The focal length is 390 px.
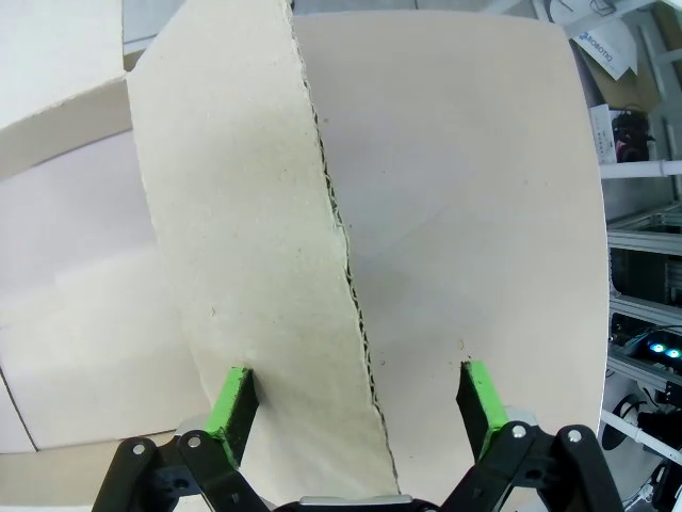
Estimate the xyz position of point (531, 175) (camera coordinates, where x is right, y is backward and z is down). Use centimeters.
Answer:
(18.2, -33.3, -8.7)

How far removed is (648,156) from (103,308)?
1975 millimetres

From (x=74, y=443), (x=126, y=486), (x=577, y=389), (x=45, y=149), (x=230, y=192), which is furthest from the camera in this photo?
(x=577, y=389)

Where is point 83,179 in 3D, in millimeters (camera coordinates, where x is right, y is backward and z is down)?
(-200, -245, -66)

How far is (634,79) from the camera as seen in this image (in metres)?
1.25

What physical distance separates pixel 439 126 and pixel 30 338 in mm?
398

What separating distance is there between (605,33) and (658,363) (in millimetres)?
1625

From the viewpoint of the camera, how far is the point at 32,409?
9.90 inches

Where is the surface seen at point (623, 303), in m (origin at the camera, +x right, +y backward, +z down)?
(1.102, -1.215, 0.149)

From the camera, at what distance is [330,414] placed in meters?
0.11

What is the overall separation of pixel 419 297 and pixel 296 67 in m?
0.26

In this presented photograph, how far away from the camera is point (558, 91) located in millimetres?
331

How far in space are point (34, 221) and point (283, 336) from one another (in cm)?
26.6

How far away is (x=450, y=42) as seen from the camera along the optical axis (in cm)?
29.9

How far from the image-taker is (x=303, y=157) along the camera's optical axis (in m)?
0.09

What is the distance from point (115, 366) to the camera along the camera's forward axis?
26.8cm

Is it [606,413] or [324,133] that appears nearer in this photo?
[324,133]

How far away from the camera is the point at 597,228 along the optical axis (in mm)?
364

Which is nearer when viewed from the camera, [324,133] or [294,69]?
[294,69]

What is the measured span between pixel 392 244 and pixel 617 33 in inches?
72.16

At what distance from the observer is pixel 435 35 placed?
295 millimetres

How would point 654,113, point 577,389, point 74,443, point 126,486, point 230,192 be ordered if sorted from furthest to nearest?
point 654,113, point 577,389, point 74,443, point 230,192, point 126,486

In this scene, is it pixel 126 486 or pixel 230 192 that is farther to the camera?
pixel 230 192
